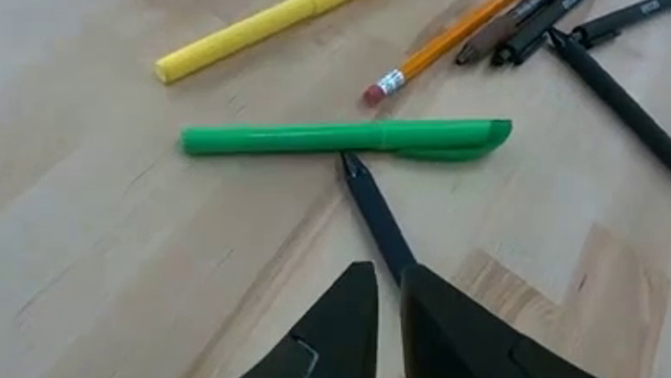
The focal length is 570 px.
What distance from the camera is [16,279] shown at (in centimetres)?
16.7

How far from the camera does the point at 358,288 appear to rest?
0.306ft

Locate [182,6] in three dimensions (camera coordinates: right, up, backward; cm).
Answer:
(-6.3, 7.5, -23.2)

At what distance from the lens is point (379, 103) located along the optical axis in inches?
9.45

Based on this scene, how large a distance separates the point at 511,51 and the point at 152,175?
179 mm

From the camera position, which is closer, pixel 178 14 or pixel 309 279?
pixel 309 279

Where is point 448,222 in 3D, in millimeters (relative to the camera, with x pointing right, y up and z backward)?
(45, -13, -223)

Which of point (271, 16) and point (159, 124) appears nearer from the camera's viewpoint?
point (159, 124)

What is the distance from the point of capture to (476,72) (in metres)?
0.267

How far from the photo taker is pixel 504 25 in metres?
0.283

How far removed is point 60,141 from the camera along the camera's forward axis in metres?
0.190

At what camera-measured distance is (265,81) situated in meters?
0.227

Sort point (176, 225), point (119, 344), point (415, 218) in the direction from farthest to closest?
1. point (415, 218)
2. point (176, 225)
3. point (119, 344)

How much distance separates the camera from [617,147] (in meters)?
0.275

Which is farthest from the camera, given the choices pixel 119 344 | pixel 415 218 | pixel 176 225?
pixel 415 218

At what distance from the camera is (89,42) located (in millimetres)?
211

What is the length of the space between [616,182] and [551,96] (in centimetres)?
5.1

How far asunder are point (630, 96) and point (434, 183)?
12.8 centimetres

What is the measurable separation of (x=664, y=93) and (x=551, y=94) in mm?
81

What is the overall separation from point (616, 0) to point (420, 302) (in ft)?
1.049

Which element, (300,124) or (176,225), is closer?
(176,225)

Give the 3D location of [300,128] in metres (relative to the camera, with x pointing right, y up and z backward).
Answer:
(-0.013, 0.023, -0.212)

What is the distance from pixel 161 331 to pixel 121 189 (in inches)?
1.99
